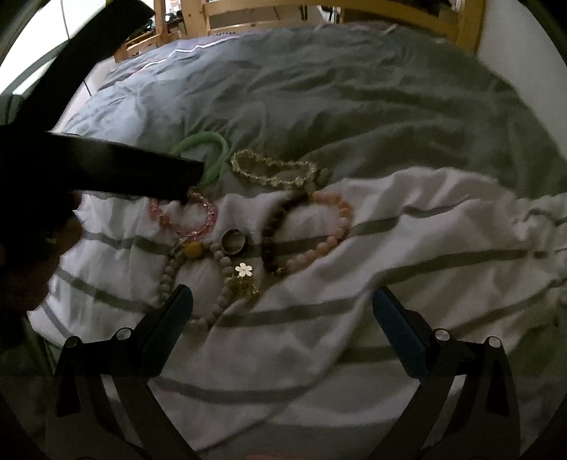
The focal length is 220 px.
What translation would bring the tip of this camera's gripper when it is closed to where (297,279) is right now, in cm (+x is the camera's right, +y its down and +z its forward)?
(0.8, -0.3, 1.3)

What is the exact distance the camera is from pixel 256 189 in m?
0.18

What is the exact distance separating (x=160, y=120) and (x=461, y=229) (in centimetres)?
34.7

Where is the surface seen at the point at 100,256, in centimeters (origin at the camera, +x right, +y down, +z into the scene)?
(-16.8, 2.6, 14.8)

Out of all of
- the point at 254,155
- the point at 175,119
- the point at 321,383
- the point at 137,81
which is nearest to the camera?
the point at 321,383

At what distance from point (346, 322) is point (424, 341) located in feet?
0.19

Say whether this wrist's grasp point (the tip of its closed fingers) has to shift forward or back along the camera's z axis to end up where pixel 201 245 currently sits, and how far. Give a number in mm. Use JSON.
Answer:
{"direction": "forward", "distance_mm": 31}

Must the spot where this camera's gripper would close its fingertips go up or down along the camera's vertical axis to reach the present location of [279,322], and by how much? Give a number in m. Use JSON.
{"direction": "down", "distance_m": 0.023}

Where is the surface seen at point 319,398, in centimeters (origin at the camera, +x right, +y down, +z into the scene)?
(2.2, 10.2, 10.1)

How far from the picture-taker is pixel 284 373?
0.367ft

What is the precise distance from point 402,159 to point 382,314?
14.2 centimetres

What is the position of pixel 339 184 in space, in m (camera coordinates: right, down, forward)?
(0.045, -0.036, 0.170)

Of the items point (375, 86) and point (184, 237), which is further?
point (375, 86)

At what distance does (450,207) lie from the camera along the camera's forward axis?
13.5 cm

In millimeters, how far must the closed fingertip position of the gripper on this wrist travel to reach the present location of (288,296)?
12

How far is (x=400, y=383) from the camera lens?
0.307 ft

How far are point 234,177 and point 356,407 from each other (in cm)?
19.9

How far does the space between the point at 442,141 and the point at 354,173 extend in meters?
0.13

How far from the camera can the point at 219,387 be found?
10.7cm

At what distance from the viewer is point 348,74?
0.25 meters

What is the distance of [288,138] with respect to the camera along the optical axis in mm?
197

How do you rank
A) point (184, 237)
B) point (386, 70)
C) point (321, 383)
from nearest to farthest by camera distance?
point (321, 383) → point (184, 237) → point (386, 70)

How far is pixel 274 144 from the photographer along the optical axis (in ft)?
0.65

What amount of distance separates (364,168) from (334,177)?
0.091 feet

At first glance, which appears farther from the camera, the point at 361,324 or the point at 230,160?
the point at 230,160

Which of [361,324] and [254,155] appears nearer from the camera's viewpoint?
[361,324]

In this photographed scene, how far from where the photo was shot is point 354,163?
0.17 metres
